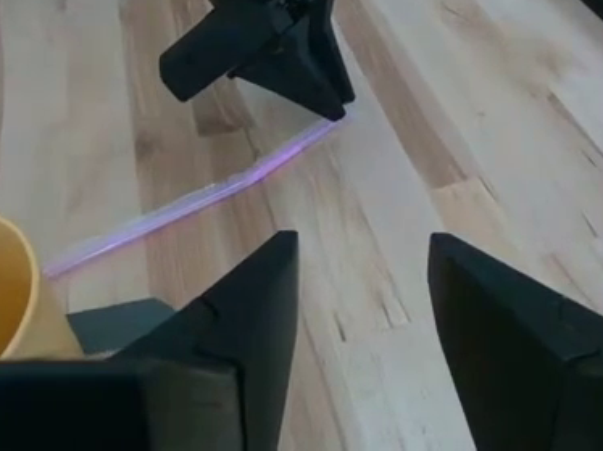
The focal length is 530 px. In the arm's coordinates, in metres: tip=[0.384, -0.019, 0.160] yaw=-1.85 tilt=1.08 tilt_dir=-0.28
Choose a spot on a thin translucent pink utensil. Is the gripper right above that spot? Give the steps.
Thin translucent pink utensil: at (194, 198)
Going straight down, the gripper lands: below the picture
Gap right in the picture ≈ -0.082 m
Gap up in the picture ≈ 0.138 m
Picture right, in the arm's axes = (cos(yaw), sin(yaw)) = (cos(-1.85), sin(-1.85)) = (-0.276, -0.961)
Picture up, in the arm's axes = (-sin(yaw), cos(yaw)) = (0.961, -0.276)
Move = gap right × picture right + gap up × picture up = -0.082 × (-0.276, -0.961) + 0.138 × (0.961, -0.276) = (0.155, 0.041) m
New position = tip + move = (0.384, -0.019) + (0.155, 0.041) = (0.539, 0.022) m
Distance to move = √(0.155² + 0.041²) = 0.160 m
Lined up (within 0.02 m)? 0.160 ≥ 0.02, so no
